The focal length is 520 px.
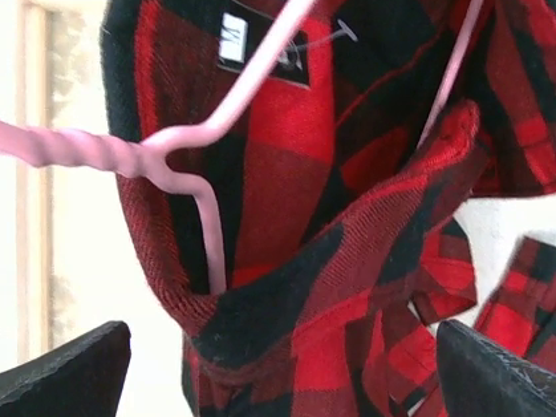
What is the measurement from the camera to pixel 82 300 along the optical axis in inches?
17.17

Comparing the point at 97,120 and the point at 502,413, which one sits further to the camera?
the point at 97,120

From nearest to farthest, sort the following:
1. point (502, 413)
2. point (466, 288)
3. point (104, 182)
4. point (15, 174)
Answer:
point (502, 413)
point (466, 288)
point (15, 174)
point (104, 182)

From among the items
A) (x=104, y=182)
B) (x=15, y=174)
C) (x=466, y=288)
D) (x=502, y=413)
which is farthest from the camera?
(x=104, y=182)

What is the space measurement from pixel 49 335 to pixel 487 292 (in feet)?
1.175

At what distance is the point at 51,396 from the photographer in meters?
0.103

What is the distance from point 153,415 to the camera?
423 mm

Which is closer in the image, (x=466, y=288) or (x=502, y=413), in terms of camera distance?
(x=502, y=413)

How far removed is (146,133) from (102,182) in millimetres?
338

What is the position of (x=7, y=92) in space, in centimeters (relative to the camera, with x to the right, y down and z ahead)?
(-22.6, -9.6, 45.1)

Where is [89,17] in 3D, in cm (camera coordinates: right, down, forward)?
(-15.1, -15.2, 43.4)

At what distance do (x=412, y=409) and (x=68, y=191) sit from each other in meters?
0.327

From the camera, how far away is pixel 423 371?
36.9cm

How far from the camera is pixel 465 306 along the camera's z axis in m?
0.357

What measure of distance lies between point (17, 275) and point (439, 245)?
316 mm

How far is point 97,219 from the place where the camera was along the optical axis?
0.433 metres

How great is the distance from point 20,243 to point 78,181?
0.221 feet

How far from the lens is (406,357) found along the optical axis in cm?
36.6

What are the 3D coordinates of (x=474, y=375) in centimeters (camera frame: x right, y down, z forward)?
(4.4, 3.8, 11.1)

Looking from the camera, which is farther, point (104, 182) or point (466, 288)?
point (104, 182)

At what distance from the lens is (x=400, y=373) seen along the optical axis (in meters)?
0.369

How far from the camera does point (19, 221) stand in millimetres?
406

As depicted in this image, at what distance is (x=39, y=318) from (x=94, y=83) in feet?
0.644
